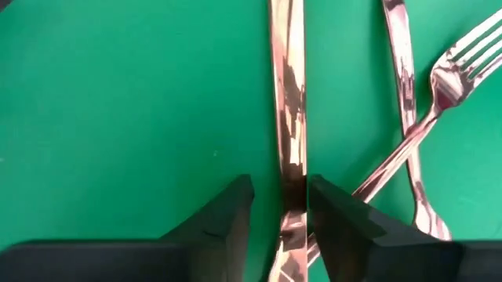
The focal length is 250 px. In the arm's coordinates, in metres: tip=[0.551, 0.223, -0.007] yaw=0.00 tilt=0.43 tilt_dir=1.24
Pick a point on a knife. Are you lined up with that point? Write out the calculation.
Knife: pixel (289, 117)
Spot straight below the gripper: (276, 185)
Offset right in the picture ≈ 0.000 m
Offset up in the picture ≈ 0.026 m
Picture right, in the arm's axes = (cos(yaw), sin(yaw)) = (cos(0.00), sin(0.00)) = (1.000, 0.000)
Picture up, in the arm's axes = (-sin(yaw), cos(yaw)) = (0.000, 1.000)
Move = offset right * picture right + offset up * picture up = 0.000 * (1.000, 0.000) + 0.026 * (0.000, 1.000) = (0.000, 0.026) m
New position = tip + move = (0.551, 0.223) + (0.000, 0.026) = (0.551, 0.249) m
Distance to move = sqrt(0.000^2 + 0.026^2) = 0.026 m
Lined up (within 0.02 m)? 0.026 >= 0.02, so no
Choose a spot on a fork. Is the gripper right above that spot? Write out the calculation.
Fork: pixel (447, 74)
Spot straight below the gripper: (276, 185)
Offset right in the picture ≈ 0.061 m
Offset up in the picture ≈ 0.044 m
Picture right, in the arm's axes = (cos(yaw), sin(yaw)) = (cos(0.00), sin(0.00)) = (1.000, 0.000)
Picture up, in the arm's axes = (-sin(yaw), cos(yaw)) = (0.000, 1.000)
Move = offset right * picture right + offset up * picture up = 0.061 * (1.000, 0.000) + 0.044 * (0.000, 1.000) = (0.061, 0.044) m
New position = tip + move = (0.551, 0.223) + (0.061, 0.044) = (0.612, 0.267) m
Distance to move = sqrt(0.061^2 + 0.044^2) = 0.075 m
Lined up (within 0.02 m)? 0.075 >= 0.02, so no
